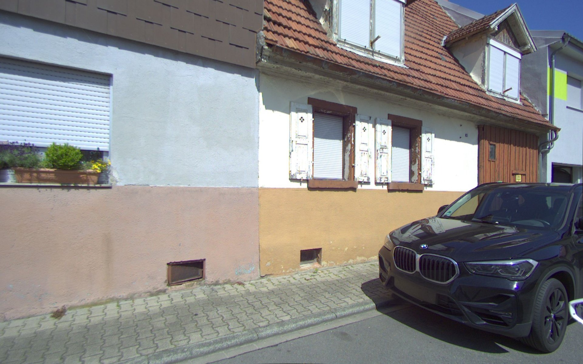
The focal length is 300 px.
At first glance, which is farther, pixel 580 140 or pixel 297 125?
pixel 580 140

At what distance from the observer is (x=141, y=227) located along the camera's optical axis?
3806 mm

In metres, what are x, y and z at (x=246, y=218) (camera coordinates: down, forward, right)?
(0.50, 4.53, -0.72)

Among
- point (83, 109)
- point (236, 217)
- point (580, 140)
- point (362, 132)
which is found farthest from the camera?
point (580, 140)

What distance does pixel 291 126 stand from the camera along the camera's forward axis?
4.91 m

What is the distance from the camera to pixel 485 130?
789cm

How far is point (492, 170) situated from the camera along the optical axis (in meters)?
8.12

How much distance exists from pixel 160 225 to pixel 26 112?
1.87 metres

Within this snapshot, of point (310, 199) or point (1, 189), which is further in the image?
point (310, 199)

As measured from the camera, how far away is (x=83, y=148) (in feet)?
11.7

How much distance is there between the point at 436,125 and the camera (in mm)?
7003

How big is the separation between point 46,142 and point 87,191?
2.23 ft

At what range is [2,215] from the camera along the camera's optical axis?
10.3ft

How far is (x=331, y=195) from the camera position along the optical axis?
5.37 metres

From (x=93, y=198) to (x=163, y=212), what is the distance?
790 mm

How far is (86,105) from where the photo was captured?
358 centimetres

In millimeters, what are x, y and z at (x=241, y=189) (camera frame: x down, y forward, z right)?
(73, 4479, -785)

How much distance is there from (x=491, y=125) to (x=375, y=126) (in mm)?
4359

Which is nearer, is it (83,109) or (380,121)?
(83,109)

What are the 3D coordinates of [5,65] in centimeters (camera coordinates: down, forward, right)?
(-123, 321, -309)

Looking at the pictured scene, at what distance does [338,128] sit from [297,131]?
1136mm

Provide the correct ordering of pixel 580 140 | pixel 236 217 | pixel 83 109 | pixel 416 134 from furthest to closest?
pixel 580 140
pixel 416 134
pixel 236 217
pixel 83 109

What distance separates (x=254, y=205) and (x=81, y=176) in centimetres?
220
